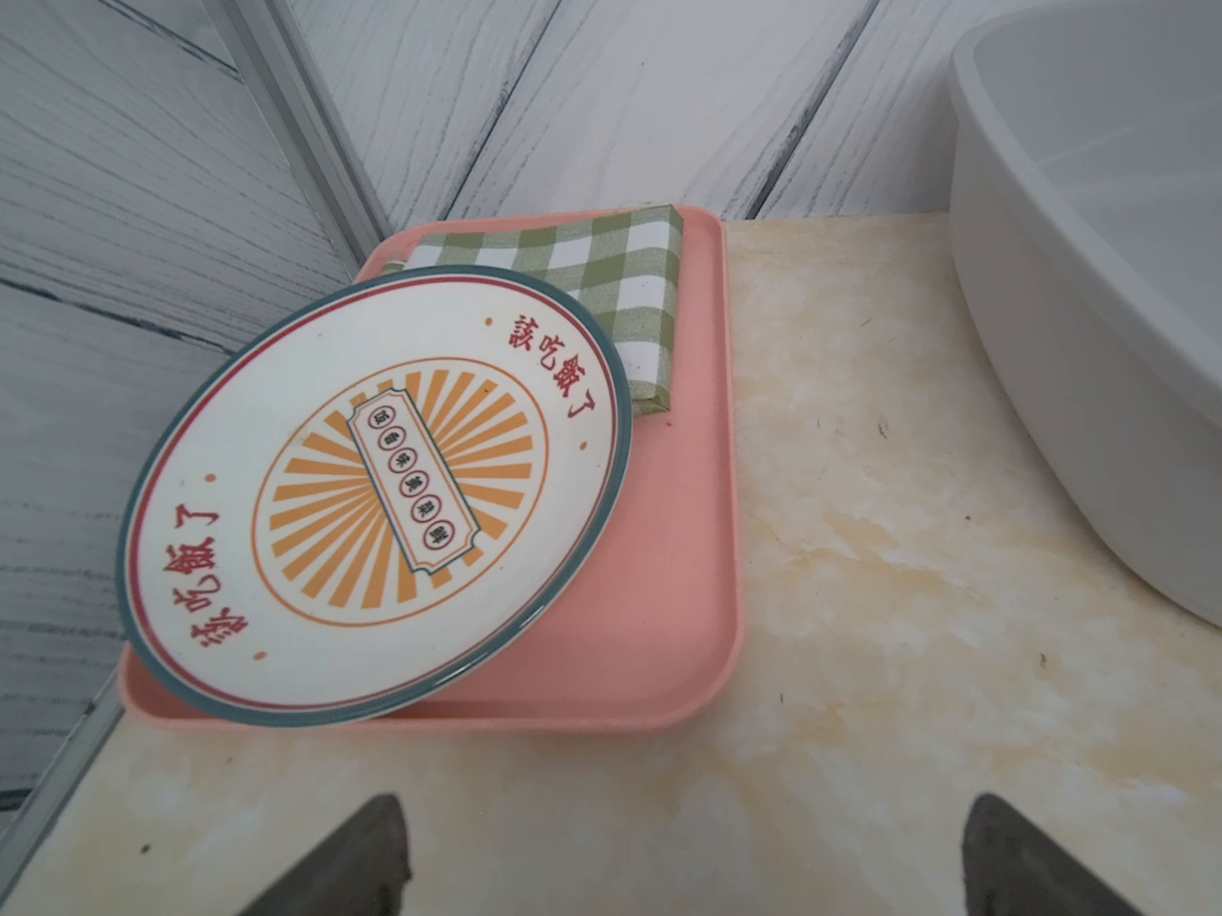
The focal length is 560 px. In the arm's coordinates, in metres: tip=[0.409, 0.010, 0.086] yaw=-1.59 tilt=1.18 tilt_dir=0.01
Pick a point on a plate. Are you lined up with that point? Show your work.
Plate: at (376, 492)
Going straight down, the gripper lands at: (684, 883)
Gap right in the image ≈ -0.124 m
Gap up in the image ≈ 0.127 m
Image right, in the arm's axes = (cos(yaw), sin(yaw)) = (cos(-1.59), sin(-1.59)) = (-0.019, -1.000)
Image up, in the arm's axes = (-sin(yaw), cos(yaw)) = (1.000, -0.019)
Move = gap right × image right + gap up × image up = -0.124 × (-0.019, -1.000) + 0.127 × (1.000, -0.019) = (0.129, 0.122) m
Target = tip + move = (0.409, 0.010) + (0.129, 0.122) = (0.538, 0.132) m
Length of the move = √(0.129² + 0.122²) = 0.178 m
Lined up (within 0.02 m)? 0.178 ≥ 0.02, so no
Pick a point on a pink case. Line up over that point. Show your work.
Pink case: at (622, 659)
Going straight down, the gripper lands at: (684, 883)
Gap right in the image ≈ -0.019 m
Gap up in the image ≈ 0.061 m
Image right, in the arm's axes = (cos(yaw), sin(yaw)) = (cos(-1.59), sin(-1.59)) = (-0.019, -1.000)
Image up, in the arm's axes = (-sin(yaw), cos(yaw)) = (1.000, -0.019)
Move = gap right × image right + gap up × image up = -0.019 × (-0.019, -1.000) + 0.061 × (1.000, -0.019) = (0.061, 0.018) m
Target = tip + move = (0.409, 0.010) + (0.061, 0.018) = (0.470, 0.028) m
Length of the move = √(0.061² + 0.018²) = 0.064 m
Already lined up (within 0.02 m)? 0.064 ≥ 0.02, so no
